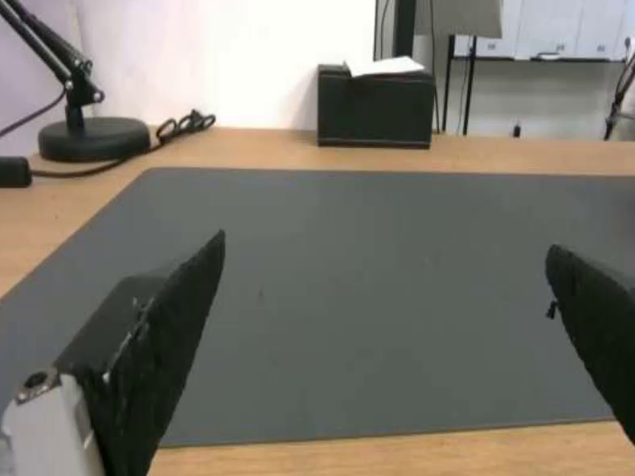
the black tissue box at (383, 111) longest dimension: 19.5 cm.
